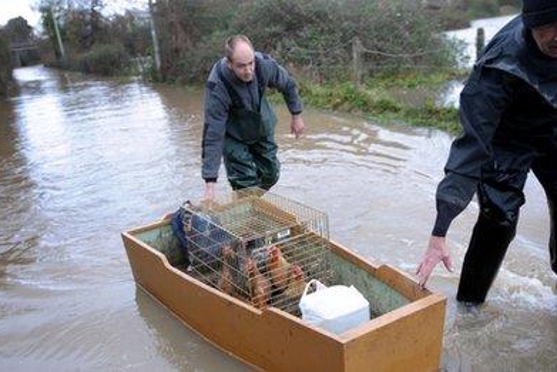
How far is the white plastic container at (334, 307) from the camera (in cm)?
337.5
